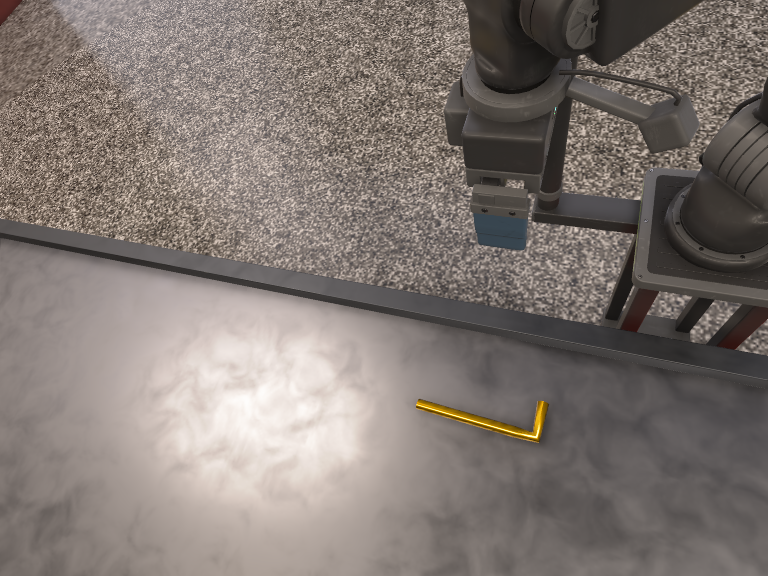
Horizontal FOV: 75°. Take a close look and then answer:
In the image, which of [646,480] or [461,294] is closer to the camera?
[646,480]

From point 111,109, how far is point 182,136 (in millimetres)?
561

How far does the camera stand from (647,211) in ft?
2.273

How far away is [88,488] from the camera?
80.4 cm

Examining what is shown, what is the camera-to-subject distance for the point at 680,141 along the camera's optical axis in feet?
0.991

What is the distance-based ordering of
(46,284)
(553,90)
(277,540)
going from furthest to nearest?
(46,284) > (277,540) > (553,90)

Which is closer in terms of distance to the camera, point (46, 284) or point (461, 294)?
point (46, 284)

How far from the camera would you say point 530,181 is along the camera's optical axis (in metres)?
0.350

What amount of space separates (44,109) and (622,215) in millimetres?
3159

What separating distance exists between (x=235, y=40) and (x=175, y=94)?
1.452 ft

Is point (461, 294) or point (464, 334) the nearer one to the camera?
point (464, 334)

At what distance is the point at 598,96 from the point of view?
31.4cm

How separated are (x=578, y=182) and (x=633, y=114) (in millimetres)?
1618

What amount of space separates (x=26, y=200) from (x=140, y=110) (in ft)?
2.306

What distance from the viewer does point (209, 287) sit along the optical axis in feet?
3.078

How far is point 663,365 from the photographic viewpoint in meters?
0.687

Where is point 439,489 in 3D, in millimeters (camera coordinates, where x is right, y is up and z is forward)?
(76, -276, 689)

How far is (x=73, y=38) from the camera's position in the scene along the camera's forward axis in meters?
3.079

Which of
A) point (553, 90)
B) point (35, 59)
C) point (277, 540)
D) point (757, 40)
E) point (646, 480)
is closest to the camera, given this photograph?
point (553, 90)

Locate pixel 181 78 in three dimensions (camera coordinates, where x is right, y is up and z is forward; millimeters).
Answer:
(-1061, 1097, 2639)

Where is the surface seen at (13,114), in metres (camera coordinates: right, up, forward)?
(-2.084, 0.976, 2.833)

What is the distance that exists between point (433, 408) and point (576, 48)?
55.9cm

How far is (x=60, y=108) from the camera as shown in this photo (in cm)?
275.8
